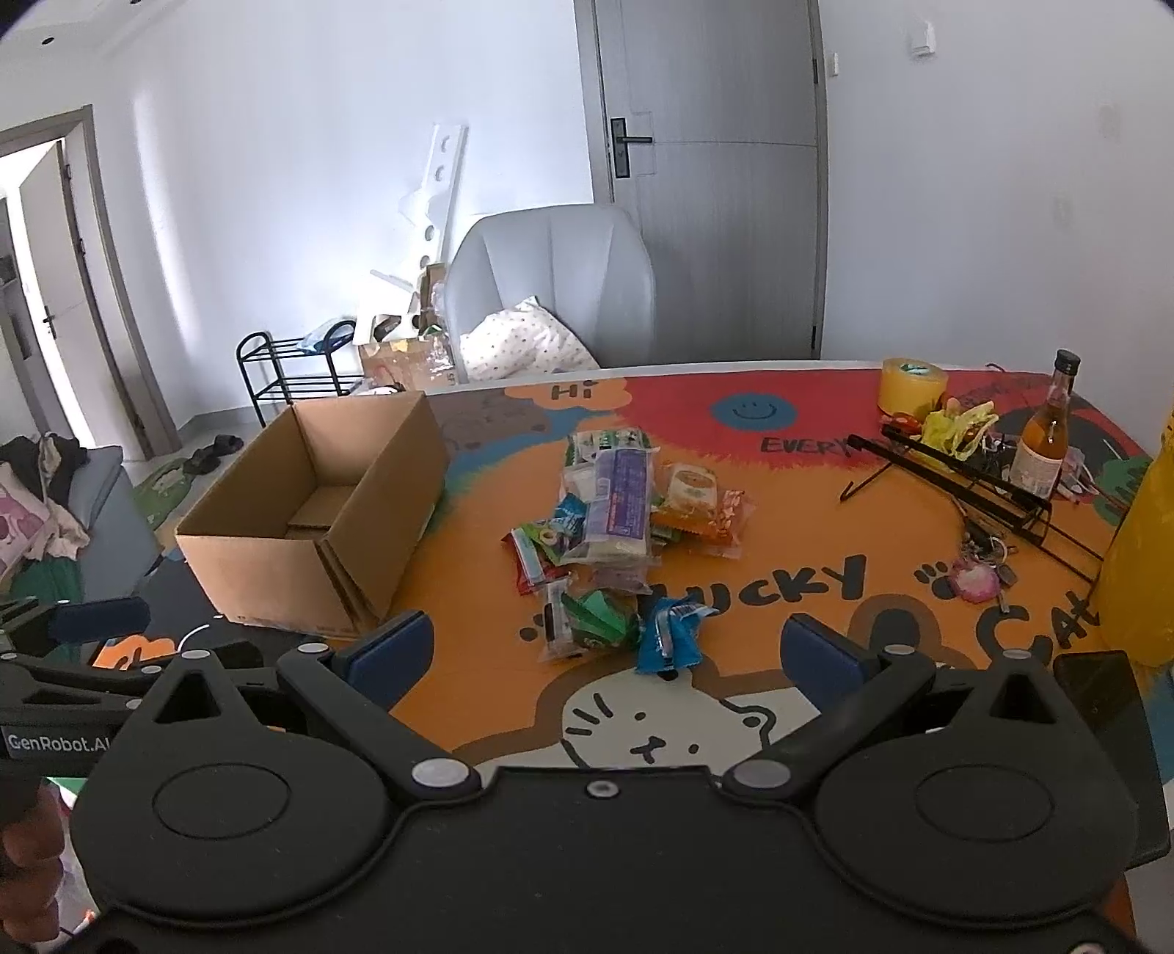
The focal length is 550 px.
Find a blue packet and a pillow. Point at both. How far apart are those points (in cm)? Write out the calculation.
Blue packet: pixel (670, 627), depth ≈ 32.5 cm
Pillow: pixel (523, 339), depth ≈ 113.2 cm
Offset across the image ≈ 44.8 cm
Depth offset = 113.2 − 32.5 = 80.7 cm
Total distance = √(offset across the image² + depth offset²) = √(44.8² + 80.7²) = 92.3 cm
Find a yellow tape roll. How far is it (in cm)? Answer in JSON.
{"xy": [910, 385], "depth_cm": 52.6}
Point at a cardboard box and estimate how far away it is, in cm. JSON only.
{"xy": [266, 564], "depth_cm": 31.8}
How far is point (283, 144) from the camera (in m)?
1.684
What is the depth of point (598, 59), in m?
1.535
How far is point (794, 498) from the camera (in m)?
0.460
